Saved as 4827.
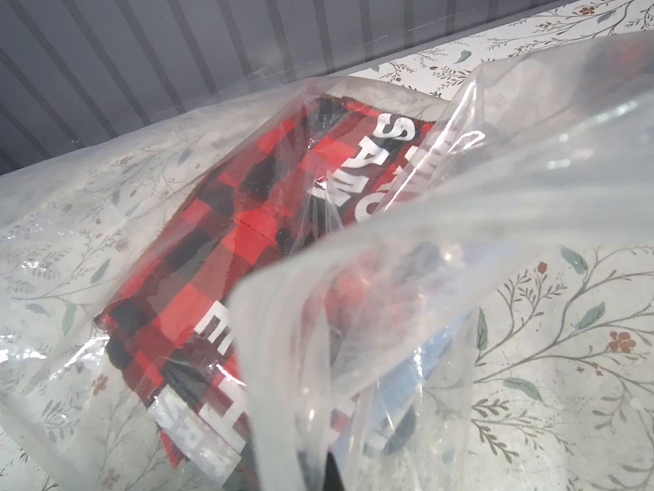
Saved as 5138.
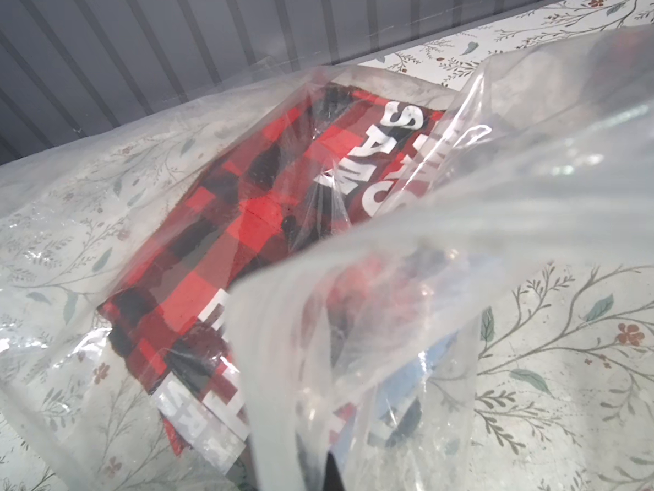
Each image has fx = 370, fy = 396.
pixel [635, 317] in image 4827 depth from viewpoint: 26.7 cm.
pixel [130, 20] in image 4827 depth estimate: 43.3 cm.
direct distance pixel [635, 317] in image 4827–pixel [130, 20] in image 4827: 55.8 cm.
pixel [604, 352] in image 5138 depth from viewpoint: 25.3 cm.
